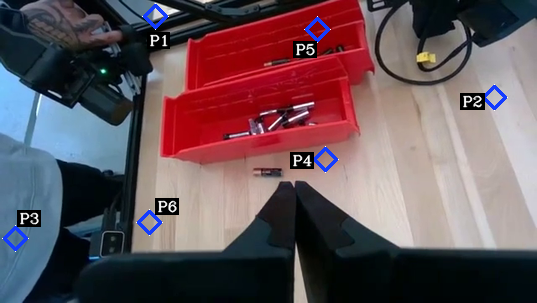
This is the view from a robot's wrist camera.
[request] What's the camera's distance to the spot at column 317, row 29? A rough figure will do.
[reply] 18 inches
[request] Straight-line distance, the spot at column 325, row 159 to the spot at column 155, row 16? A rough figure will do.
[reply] 22 inches
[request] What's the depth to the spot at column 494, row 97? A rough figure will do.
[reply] 16 inches
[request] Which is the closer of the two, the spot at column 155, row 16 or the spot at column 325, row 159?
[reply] the spot at column 325, row 159
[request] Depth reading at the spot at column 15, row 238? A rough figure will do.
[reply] 16 inches
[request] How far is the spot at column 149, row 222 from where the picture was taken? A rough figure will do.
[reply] 20 inches
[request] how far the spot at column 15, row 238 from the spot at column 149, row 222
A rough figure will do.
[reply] 7 inches
